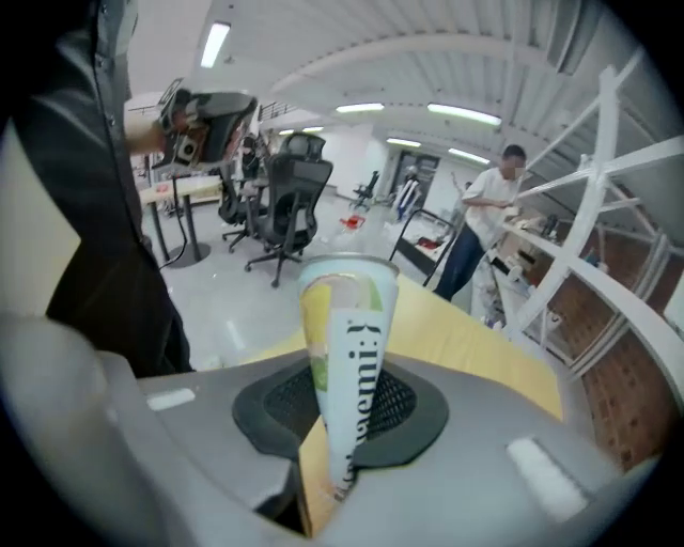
Input: The spot at pixel [481, 155] is how far from the camera in metres? Just the number.
Output: 3.11
Input: Next, the distance between the spot at pixel [258, 305] and the spot at pixel [442, 183]. Use metres. Just the number.
Output: 6.44
Input: The spot at pixel [363, 177]: how much farther than the spot at pixel [483, 238] in metres? Just the number.
Output: 4.07
Input: what's the real distance the spot at pixel [238, 322] to the spot at pixel [278, 297]
Use metres. Just the number.
Output: 0.36
Input: how far is it the spot at pixel [363, 177] to the spot at pixel [483, 238]
Use metres. Just the number.
Output: 4.98
Input: How much farther into the scene does the spot at pixel [258, 305] lie than the spot at pixel [238, 322] in metres? Just the number.
Output: 0.15
Input: Is it the case that the spot at pixel [442, 183] lies farther from the camera than the spot at pixel [278, 297]?
Output: Yep.
